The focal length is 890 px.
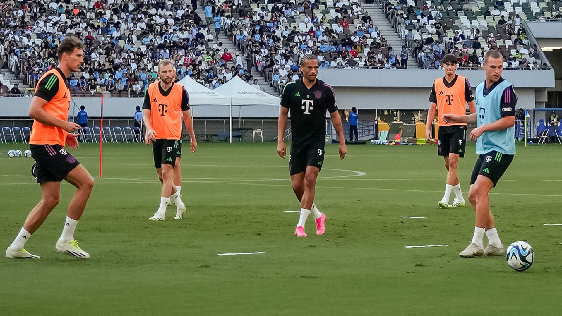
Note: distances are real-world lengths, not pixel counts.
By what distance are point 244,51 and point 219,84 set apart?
14.0ft

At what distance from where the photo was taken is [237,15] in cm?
5981

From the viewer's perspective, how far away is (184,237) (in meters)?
10.8

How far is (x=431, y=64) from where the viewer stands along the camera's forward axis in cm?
5803

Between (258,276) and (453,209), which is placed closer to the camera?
(258,276)

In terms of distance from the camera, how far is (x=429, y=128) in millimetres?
15156

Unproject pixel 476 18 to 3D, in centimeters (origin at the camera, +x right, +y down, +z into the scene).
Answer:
(1402, -997, 6372)

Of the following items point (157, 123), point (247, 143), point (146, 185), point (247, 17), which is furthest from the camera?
point (247, 17)

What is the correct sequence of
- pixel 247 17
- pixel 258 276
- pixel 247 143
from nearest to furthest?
pixel 258 276 → pixel 247 143 → pixel 247 17

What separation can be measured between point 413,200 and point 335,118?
5004 mm

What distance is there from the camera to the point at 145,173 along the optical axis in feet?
78.4

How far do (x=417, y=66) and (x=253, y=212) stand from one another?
4640 cm

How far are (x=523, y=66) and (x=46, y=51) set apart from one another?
30.4m

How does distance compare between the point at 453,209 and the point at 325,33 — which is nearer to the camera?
the point at 453,209

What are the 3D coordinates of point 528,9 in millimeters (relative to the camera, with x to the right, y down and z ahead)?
(18148, -10880, 65125)

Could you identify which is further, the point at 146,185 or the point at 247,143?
the point at 247,143

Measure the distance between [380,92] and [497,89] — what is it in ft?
161

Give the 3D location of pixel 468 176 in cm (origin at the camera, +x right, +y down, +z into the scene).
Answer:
(474, 48, 2247)

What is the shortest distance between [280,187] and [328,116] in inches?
1386

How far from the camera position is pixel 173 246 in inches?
391

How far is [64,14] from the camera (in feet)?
182

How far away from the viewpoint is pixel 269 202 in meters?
15.6

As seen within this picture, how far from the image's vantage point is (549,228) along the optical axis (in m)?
11.6
